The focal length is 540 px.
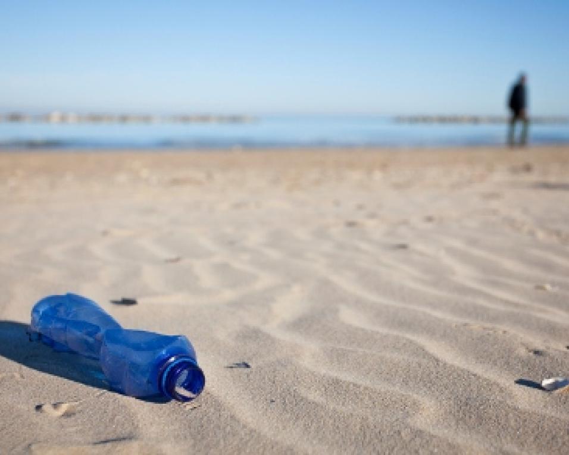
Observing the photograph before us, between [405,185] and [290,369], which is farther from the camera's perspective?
[405,185]

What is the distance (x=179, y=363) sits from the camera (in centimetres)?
127

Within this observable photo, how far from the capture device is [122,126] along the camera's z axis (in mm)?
28969

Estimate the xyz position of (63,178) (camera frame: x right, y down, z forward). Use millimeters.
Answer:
(-2704, -606, 6578)

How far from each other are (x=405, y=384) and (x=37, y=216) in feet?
10.7

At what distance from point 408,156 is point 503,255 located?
789 centimetres

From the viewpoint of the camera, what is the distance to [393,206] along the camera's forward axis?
4.29 m

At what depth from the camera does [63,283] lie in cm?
230

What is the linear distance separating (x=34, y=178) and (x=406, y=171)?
4.74m

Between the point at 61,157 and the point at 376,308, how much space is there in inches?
355

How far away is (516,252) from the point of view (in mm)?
2820

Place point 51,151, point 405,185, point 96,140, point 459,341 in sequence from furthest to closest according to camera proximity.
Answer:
1. point 96,140
2. point 51,151
3. point 405,185
4. point 459,341

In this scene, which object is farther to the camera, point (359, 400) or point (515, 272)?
point (515, 272)

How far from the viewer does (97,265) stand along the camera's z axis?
8.49ft

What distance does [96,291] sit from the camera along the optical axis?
2.20 m

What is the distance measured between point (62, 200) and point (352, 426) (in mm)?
4159

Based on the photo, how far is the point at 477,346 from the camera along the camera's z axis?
1.66 meters

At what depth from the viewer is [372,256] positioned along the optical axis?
2773 millimetres

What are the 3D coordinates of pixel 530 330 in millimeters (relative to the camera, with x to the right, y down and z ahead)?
(818, 345, 1788)

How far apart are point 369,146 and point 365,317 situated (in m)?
13.3

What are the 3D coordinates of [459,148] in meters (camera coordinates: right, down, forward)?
(4.33, -1.96, 13.30)

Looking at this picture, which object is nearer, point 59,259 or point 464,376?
point 464,376

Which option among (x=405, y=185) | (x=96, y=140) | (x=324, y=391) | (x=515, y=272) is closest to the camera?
(x=324, y=391)
